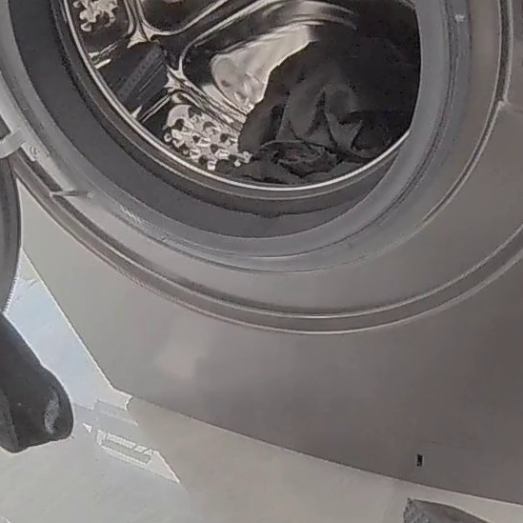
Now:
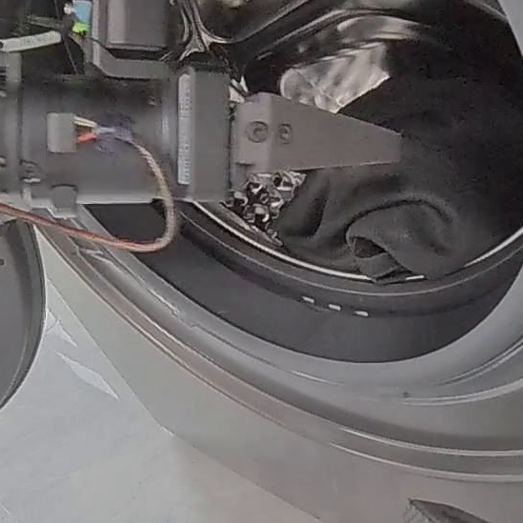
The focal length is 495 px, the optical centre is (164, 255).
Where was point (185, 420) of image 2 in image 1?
[143, 370]
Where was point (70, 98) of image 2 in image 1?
moved
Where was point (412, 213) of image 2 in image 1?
[334, 132]
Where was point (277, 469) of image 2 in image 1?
[235, 395]
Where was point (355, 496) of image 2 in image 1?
[311, 397]
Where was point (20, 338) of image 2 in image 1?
out of view
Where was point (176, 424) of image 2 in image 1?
[133, 380]
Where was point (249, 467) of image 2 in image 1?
[206, 407]
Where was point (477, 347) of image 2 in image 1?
[395, 184]
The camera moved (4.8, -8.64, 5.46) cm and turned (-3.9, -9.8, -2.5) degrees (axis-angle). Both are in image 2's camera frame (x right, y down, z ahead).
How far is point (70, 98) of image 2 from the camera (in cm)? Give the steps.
In image 1: it moved, so can't triangulate
Estimated depth: about 17.2 cm
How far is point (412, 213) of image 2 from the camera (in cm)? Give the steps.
In image 1: (334, 132)
Lens distortion: too large to triangulate
Estimated depth: about 27.3 cm
